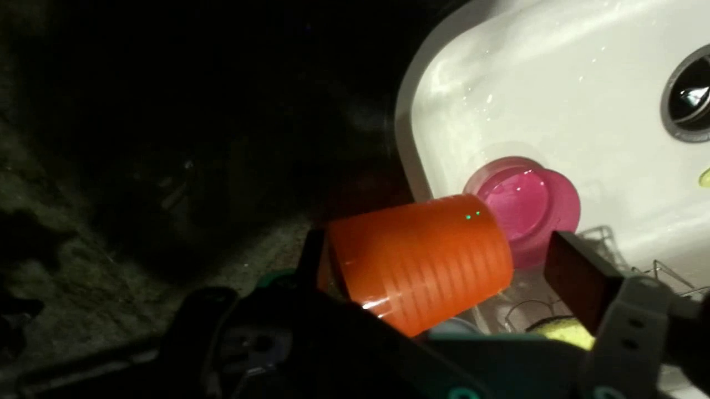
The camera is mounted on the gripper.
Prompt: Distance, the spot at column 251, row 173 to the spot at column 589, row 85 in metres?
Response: roughly 0.395 metres

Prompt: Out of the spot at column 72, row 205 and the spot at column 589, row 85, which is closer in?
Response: That would be the spot at column 72, row 205.

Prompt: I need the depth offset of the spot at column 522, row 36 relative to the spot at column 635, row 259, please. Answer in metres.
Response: Roughly -0.098 metres.

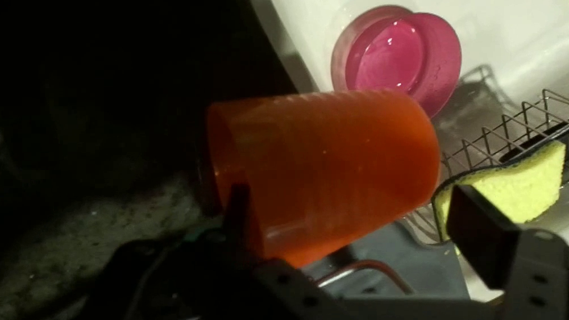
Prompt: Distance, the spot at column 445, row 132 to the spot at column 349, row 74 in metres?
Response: roughly 0.159 metres

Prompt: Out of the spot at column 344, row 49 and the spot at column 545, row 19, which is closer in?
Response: That would be the spot at column 344, row 49.

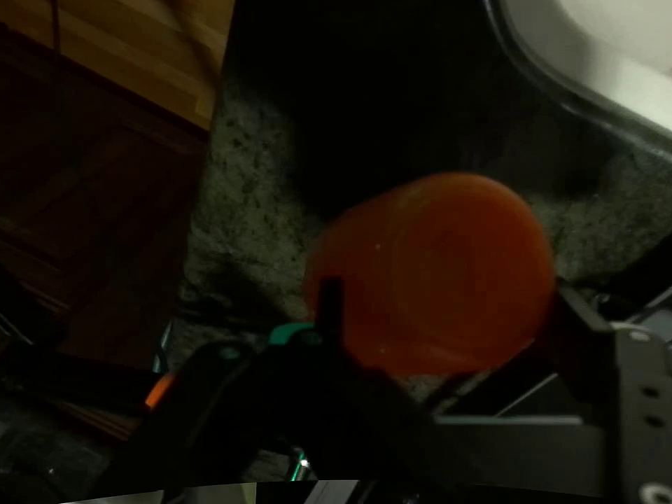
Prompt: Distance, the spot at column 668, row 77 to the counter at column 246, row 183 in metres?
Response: roughly 0.231 metres

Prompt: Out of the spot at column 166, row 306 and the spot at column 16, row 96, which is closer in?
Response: That would be the spot at column 166, row 306.

